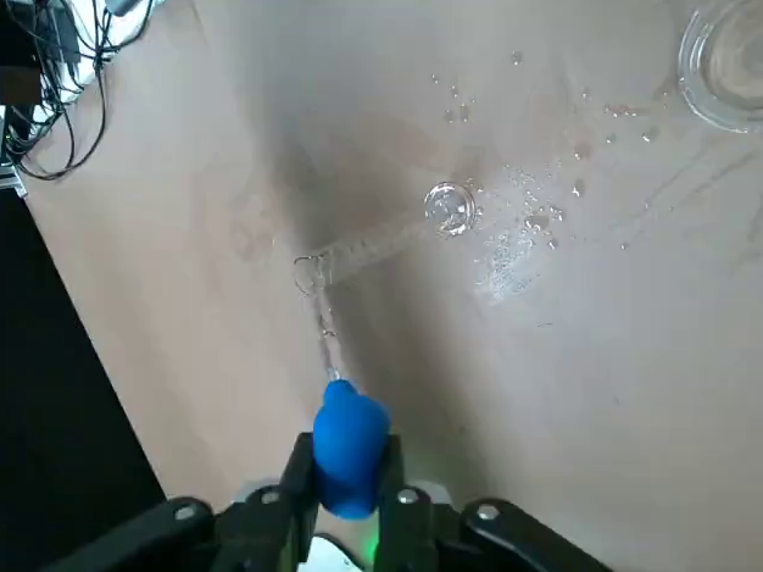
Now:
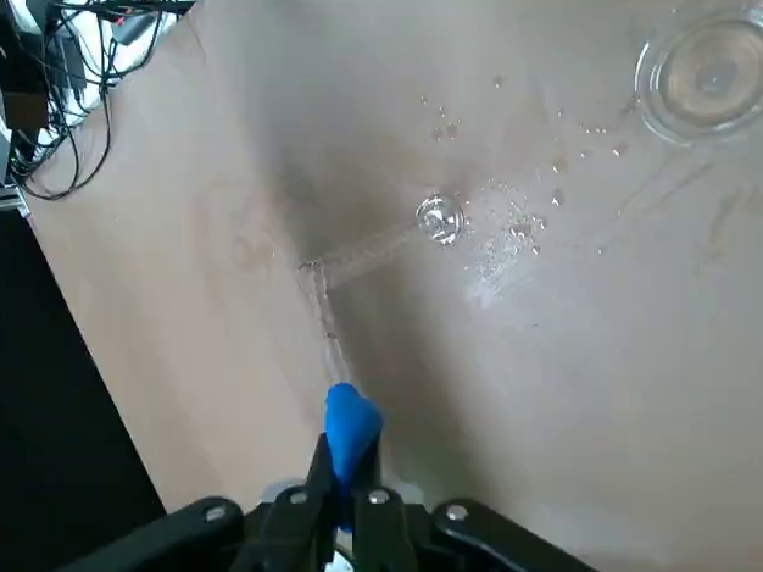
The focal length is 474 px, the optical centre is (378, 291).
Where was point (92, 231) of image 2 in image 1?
[88, 213]
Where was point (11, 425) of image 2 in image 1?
[8, 409]
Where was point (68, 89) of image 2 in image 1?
[62, 63]
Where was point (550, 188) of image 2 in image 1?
[571, 177]
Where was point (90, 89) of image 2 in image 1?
[85, 64]
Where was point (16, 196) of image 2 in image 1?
[12, 176]
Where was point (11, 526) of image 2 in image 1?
[8, 511]
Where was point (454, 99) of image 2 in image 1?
[468, 77]
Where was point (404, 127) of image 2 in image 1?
[413, 108]
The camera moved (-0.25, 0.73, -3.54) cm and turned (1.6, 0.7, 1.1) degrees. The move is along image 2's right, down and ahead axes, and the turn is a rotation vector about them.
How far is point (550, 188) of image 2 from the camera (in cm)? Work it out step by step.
In image 1: (571, 177)
Lens distortion: small
Without the rotation = (571, 177) rotated by (-1.6, -0.7, -1.1) degrees = (561, 188)
Parallax in x = 561 - 550 = 11 px
Pixels from centre = 561 - 378 = 183 px
Depth = (focal length × move right - pixels from centre × move ahead) / parallax = (474 × (-0.25) - 183 × (-3.54)) / 11 = (-118.5 - (-647.82)) / 11 = 529.32 / 11 = 48.1 cm
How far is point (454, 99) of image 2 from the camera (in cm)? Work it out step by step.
In image 1: (468, 77)
Lens distortion: small
Without the rotation = (468, 77) rotated by (-1.6, -0.7, -1.1) degrees = (457, 92)
Parallax in y = 92 - 99 = -7 px, too small to triangulate
Depth ≈ 50.8 cm
